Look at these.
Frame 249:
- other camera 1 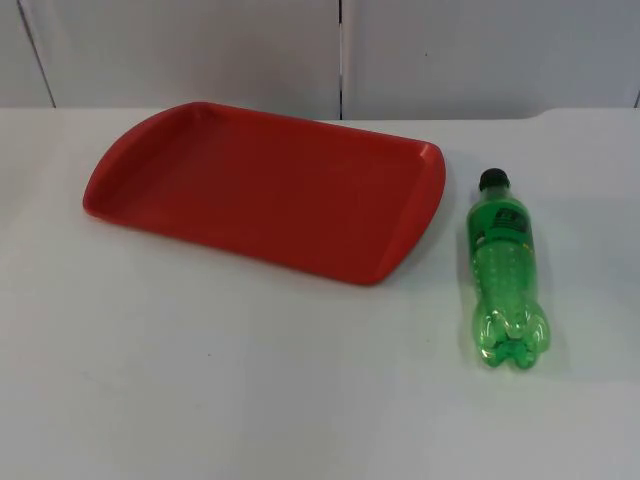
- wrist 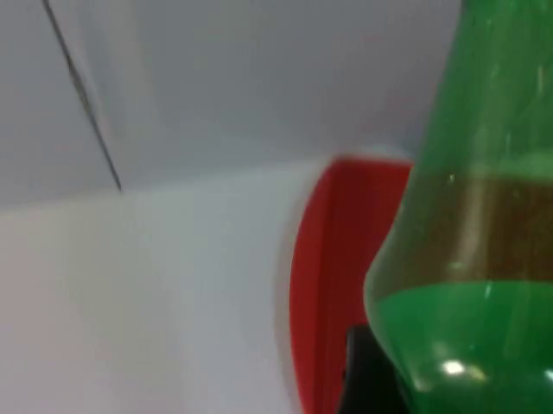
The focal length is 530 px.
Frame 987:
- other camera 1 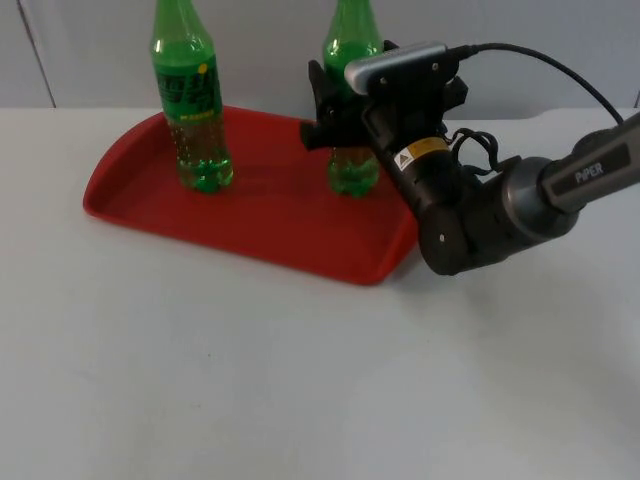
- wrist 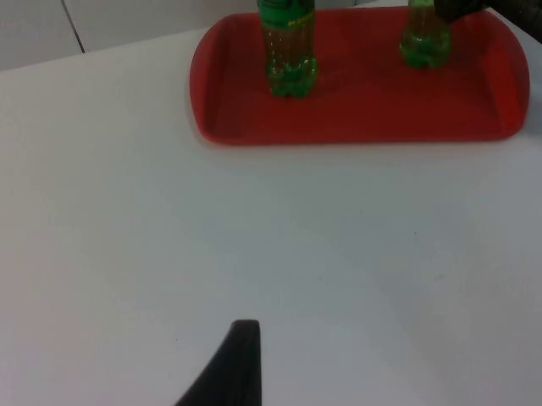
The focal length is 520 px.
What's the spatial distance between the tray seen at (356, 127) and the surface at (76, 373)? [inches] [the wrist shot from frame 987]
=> 14.5 inches
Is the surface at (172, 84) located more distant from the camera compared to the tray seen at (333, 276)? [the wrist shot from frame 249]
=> no
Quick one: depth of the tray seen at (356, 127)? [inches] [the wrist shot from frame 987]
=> 22.6 inches
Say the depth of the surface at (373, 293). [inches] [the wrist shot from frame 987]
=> 17.5 inches
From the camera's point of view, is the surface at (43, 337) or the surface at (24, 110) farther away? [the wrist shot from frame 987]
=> the surface at (24, 110)
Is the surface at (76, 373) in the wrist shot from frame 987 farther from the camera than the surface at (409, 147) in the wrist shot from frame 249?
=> no
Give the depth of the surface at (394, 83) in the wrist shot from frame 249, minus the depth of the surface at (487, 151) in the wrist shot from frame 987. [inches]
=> -3.9 inches
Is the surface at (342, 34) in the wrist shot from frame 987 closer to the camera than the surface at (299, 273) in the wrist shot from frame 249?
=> no
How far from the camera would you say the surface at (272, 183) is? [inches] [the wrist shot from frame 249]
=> 20.3 inches
